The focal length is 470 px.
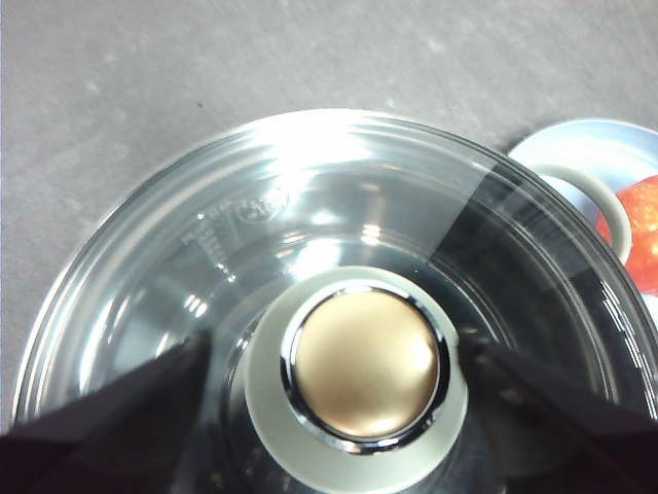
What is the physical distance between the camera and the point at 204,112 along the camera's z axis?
1.279ft

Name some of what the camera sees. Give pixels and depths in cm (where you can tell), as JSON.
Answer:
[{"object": "lid", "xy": [309, 268]}, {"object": "gold-capped knob", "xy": [362, 360], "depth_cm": 13.0}]

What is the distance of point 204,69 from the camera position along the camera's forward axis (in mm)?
406

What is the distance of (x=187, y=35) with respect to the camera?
0.42 m

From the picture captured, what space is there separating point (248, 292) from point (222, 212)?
0.05 meters

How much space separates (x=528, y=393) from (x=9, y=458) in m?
0.09

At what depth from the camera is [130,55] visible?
40.9 cm

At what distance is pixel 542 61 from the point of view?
424 mm

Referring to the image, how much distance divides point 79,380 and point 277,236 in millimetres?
107

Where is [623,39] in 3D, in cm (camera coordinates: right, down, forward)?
(26.8, -19.4, 43.7)

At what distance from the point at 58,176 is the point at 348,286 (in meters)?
0.32

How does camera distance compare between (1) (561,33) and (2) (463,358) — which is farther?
(1) (561,33)

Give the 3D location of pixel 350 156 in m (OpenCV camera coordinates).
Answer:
(0.007, -0.044, 0.227)

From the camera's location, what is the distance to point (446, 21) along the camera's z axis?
0.44 meters

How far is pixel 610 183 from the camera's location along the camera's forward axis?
377mm

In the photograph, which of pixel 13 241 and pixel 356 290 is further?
pixel 13 241

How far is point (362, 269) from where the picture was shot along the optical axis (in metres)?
0.15

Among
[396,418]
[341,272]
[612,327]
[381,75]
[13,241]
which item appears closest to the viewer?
[396,418]
